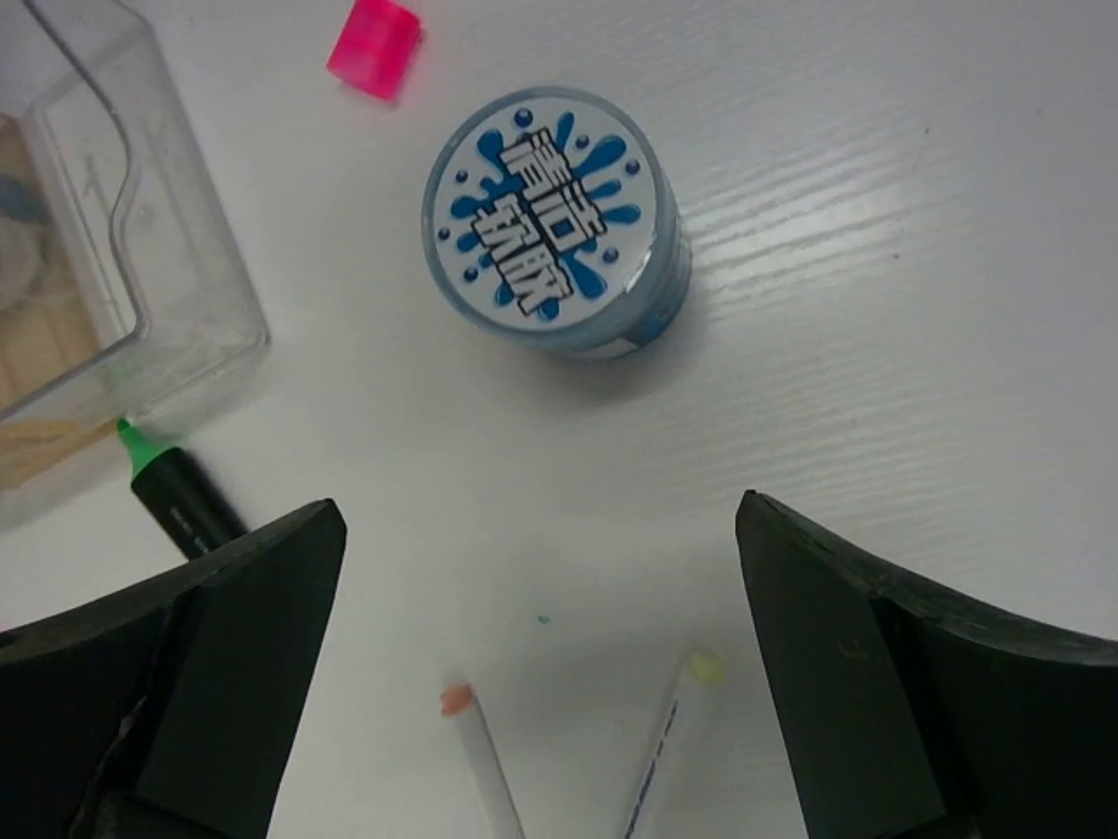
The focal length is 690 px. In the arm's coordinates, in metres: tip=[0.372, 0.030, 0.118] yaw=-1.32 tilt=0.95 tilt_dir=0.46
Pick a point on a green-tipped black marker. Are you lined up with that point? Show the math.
Green-tipped black marker: pixel (172, 485)
Where the gripper would land if lowered straight down: (623, 491)
Error right in the picture ~ -0.177 m
Error up in the picture ~ 0.002 m
Picture right, in the arm's axes = (cos(yaw), sin(yaw)) = (cos(-1.32), sin(-1.32)) = (0.248, -0.969)
Picture up, in the arm's axes = (-sin(yaw), cos(yaw)) = (0.969, 0.248)
Move = error right * picture right + error up * picture up = -0.177 * (0.248, -0.969) + 0.002 * (0.969, 0.248) = (-0.042, 0.172) m
New position = tip + move = (0.372, 0.030) + (-0.042, 0.172) = (0.330, 0.202) m
Length of the move = sqrt((-0.042)**2 + 0.172**2) = 0.177 m
Lined up (within 0.02 m)? 0.177 >= 0.02, so no
